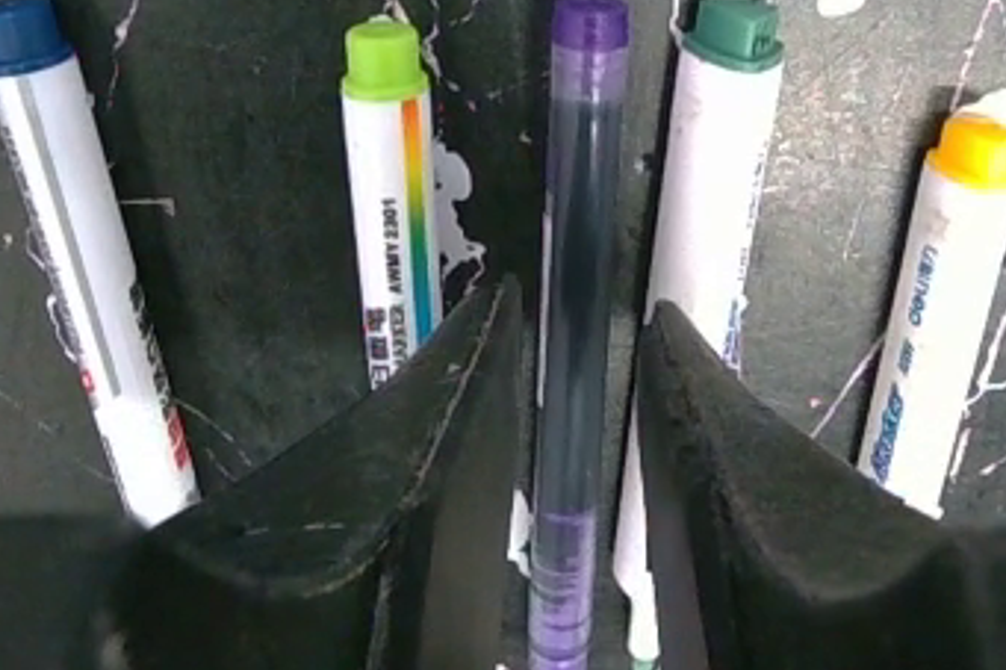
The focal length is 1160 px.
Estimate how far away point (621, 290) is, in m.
0.163
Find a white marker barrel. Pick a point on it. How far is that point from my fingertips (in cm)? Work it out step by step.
Where the fingertips would meet: at (575, 314), depth ≈ 14.9 cm
White marker barrel: at (30, 69), depth ≈ 13.7 cm
Ahead = object depth − fingertip depth = 13.7 − 14.9 = -1.2 cm
Right of the fingertips ≈ -6.5 cm
Down from the fingertips ≈ -3.0 cm
Straight-line distance = √(ahead² + right² + down²) = √((-1.2)² + (-6.5)² + (-3.0)²) = 7.3 cm
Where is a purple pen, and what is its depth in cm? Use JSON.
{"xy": [588, 19], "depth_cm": 13.8}
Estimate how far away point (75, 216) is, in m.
0.146
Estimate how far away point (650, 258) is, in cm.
16.2
